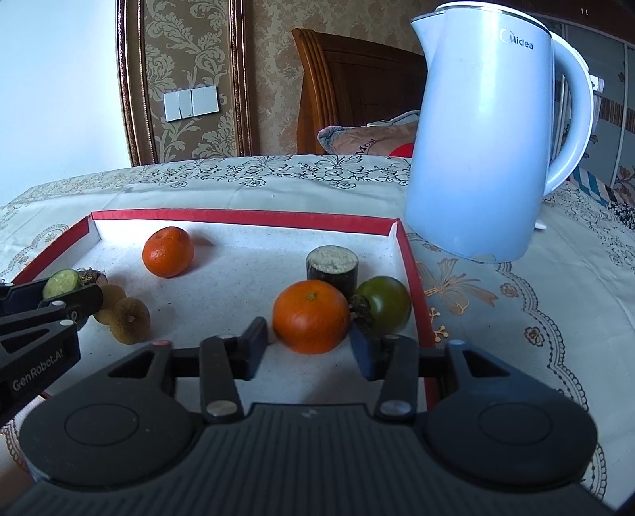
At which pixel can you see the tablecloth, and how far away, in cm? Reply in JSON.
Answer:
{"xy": [515, 318], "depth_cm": 17.6}

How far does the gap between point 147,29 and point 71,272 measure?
84.4cm

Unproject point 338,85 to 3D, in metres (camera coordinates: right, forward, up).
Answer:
(0.121, 1.030, 0.650)

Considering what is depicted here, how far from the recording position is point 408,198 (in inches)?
11.64

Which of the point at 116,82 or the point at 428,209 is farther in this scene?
the point at 116,82

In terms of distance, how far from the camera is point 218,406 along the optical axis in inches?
2.23

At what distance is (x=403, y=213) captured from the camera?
1.043 ft

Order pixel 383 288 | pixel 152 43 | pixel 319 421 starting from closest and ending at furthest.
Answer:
pixel 319 421 < pixel 383 288 < pixel 152 43

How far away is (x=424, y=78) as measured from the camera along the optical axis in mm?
1395

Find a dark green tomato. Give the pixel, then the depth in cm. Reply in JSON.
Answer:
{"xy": [383, 303], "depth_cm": 16.0}

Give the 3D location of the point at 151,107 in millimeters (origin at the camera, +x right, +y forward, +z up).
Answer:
(-463, 712, 424)

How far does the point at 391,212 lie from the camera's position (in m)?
0.318

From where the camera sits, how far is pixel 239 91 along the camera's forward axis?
0.869 metres

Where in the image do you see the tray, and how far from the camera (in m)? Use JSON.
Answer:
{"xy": [407, 262], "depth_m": 0.191}

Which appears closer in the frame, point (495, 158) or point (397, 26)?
point (495, 158)

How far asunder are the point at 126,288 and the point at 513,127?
35.0 cm

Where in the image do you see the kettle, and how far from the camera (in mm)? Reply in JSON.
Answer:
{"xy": [482, 135], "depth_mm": 202}

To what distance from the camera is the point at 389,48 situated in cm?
119.7

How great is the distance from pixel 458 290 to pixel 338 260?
0.102 m

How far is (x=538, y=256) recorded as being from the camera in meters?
0.241

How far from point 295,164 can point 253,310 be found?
1.063 ft
